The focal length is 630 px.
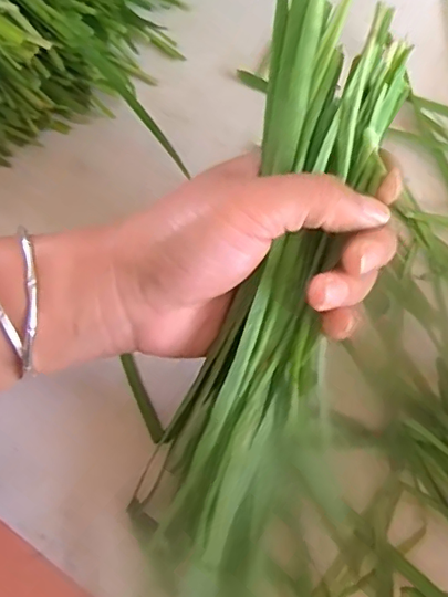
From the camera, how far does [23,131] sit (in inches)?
12.54

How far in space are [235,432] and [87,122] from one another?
7.41 inches

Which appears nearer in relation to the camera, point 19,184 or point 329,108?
point 329,108

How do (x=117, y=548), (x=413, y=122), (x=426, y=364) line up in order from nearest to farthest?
1. (x=117, y=548)
2. (x=426, y=364)
3. (x=413, y=122)

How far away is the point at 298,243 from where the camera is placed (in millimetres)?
240

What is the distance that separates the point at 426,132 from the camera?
334 mm

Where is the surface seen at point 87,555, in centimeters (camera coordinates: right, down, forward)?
(-5.8, 10.9, 26.8)

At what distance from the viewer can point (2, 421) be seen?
277 millimetres

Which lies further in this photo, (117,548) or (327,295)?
(117,548)

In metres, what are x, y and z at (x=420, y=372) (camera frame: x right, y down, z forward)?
(0.091, 0.034, 0.295)

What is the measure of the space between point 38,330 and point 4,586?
116 millimetres

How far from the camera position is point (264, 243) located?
0.740ft

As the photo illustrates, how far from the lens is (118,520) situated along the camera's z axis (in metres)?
0.271

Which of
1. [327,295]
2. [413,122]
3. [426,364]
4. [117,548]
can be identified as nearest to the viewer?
[327,295]

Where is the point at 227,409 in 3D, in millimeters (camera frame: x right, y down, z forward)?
(1, 42, 240)

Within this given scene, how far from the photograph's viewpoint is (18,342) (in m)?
0.235

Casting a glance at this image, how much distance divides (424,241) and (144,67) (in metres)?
0.174

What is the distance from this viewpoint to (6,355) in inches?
9.33

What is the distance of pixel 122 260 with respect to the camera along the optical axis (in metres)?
0.227

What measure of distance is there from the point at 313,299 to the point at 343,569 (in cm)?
12.7

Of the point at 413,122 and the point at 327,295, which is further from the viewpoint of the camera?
the point at 413,122

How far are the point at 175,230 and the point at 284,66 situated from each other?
0.073 metres

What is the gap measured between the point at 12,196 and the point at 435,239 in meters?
0.215
